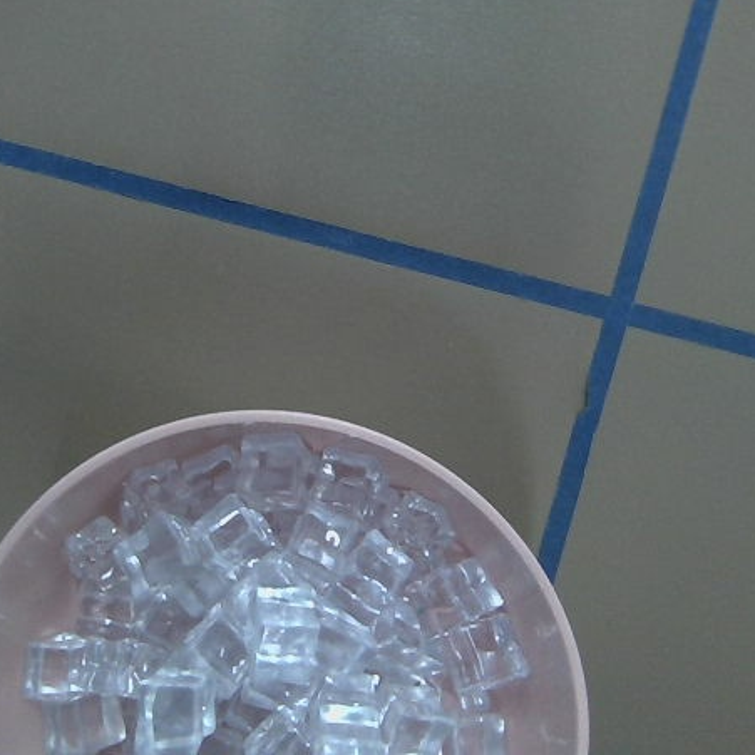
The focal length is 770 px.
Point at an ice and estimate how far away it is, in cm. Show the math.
Pixel: (84, 725)
Endpoints: (46, 726), (123, 723)
Size in pixels = sqrt((123 - 46)**2 + (726 - 723)**2) = 77 px
Actual size ~ 2.8 cm
Distance = focal length * actual size / size in pixels = 770 * 2.8 / 77 = 28.0 cm
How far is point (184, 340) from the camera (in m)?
0.334
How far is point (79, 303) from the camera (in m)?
0.335
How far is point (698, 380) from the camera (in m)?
0.328
